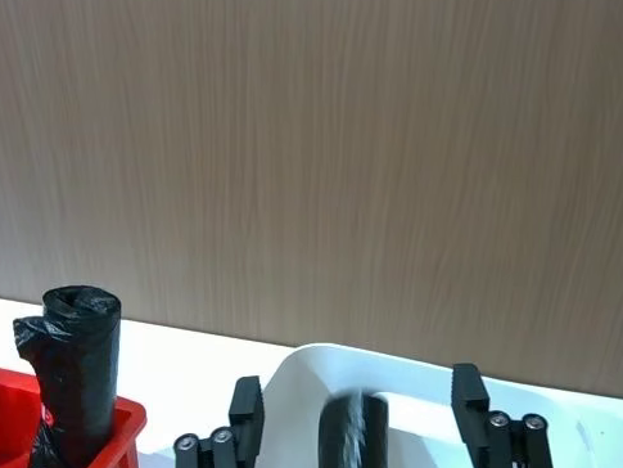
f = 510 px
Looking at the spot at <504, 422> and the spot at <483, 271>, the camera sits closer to the spot at <504, 422>.
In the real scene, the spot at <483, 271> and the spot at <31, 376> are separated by 38 cm, point to point.
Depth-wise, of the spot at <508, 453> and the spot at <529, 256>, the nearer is the spot at <508, 453>.
